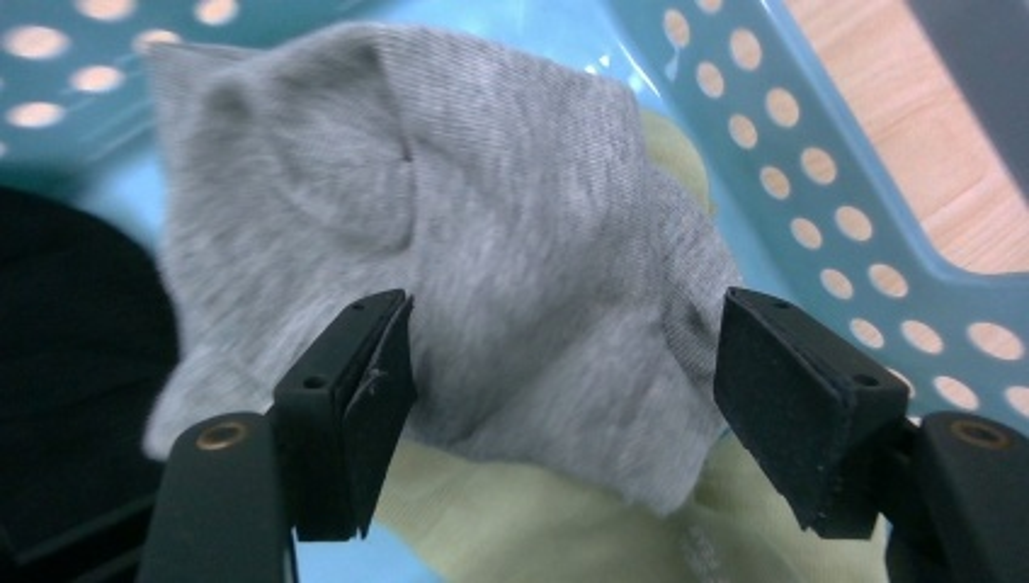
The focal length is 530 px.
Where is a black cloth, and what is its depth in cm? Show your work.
Location: (88, 319)
Edge pixels: (88, 217), (88, 523)
Apparent size = 523 - 217 = 306 px
True size ~ 7.2 cm
Depth = focal length * true size / apparent size = 530 * 7.2 / 306 = 12.5 cm
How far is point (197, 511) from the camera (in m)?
0.054
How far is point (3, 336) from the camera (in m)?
0.121
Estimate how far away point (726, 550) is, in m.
0.124
